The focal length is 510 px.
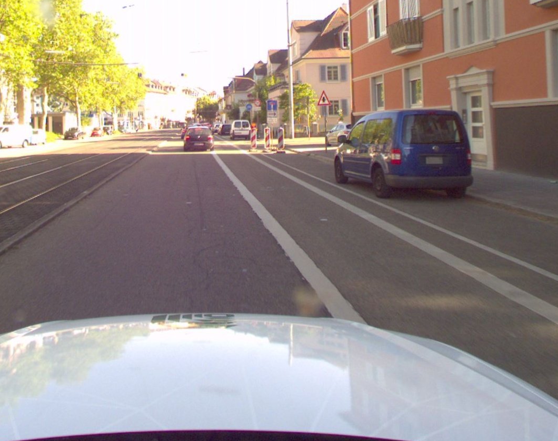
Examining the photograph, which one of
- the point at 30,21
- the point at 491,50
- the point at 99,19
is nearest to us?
the point at 491,50

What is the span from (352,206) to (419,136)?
7.04 feet

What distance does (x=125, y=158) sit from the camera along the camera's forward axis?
2098cm

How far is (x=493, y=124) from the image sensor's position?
49.0 ft

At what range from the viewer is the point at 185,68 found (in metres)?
41.8

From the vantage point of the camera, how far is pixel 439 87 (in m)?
17.6

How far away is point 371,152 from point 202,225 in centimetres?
505

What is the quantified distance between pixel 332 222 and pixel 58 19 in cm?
4601

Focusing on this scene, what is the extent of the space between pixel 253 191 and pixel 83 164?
365 inches

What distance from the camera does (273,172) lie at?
16115 millimetres

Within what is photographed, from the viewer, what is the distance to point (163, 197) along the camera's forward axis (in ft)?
34.4

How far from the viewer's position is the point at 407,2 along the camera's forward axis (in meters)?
19.1

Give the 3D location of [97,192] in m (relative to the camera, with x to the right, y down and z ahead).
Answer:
(-4.15, -0.56, 11.14)

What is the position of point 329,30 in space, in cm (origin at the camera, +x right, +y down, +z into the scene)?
(450, -1731, 4669)

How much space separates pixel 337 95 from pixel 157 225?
41.1 metres

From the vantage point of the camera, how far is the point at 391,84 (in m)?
21.4

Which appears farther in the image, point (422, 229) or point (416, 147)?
point (416, 147)

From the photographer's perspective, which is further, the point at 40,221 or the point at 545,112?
the point at 545,112

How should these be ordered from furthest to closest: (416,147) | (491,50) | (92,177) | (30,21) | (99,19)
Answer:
1. (99,19)
2. (30,21)
3. (491,50)
4. (92,177)
5. (416,147)

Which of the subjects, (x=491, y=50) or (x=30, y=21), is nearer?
(x=491, y=50)

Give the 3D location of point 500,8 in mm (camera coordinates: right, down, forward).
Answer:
(5736, -5572, 14024)

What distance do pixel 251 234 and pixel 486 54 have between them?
1089 cm

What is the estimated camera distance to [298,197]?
35.6 feet
